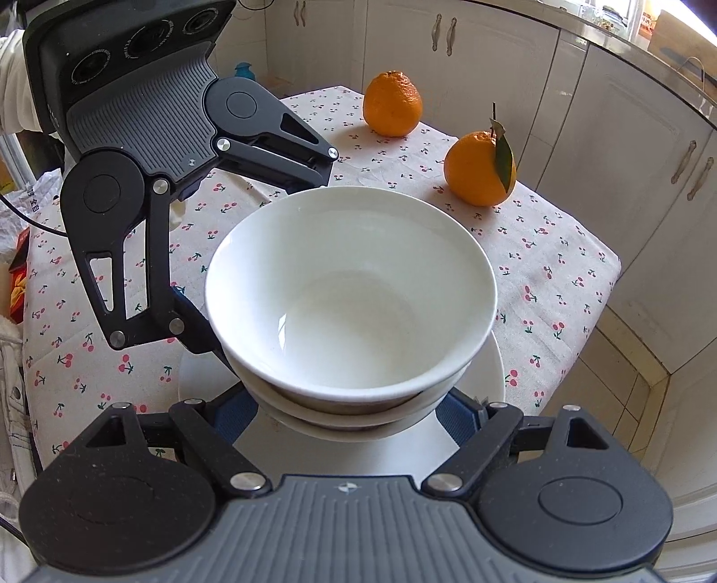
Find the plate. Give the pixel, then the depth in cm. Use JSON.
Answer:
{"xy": [489, 372], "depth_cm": 19.0}

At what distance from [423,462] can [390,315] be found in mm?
96

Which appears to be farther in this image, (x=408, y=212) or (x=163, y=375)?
(x=163, y=375)

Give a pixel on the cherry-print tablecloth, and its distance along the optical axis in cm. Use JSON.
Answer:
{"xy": [551, 251], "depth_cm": 30.0}

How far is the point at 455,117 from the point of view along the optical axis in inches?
38.06

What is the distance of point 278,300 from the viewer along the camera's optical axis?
5.82 inches

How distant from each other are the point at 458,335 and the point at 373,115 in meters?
0.382

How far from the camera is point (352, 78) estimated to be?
47.40 inches

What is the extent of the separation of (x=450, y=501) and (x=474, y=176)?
0.318 metres

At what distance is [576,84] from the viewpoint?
57.5 centimetres

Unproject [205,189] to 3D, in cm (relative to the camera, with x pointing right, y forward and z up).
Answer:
(-16.1, 33.7, 13.4)

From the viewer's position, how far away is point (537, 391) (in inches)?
8.59

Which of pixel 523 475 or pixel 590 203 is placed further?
pixel 590 203

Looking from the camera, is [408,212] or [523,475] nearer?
[523,475]

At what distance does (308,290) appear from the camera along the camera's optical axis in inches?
6.14

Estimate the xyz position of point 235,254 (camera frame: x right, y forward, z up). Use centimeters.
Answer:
(-4.5, 12.8, 2.1)

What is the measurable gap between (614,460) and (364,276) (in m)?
0.129

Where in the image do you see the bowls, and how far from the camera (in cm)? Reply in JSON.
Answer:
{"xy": [354, 287], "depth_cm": 15.8}

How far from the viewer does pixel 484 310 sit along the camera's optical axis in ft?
0.354

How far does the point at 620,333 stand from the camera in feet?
2.712
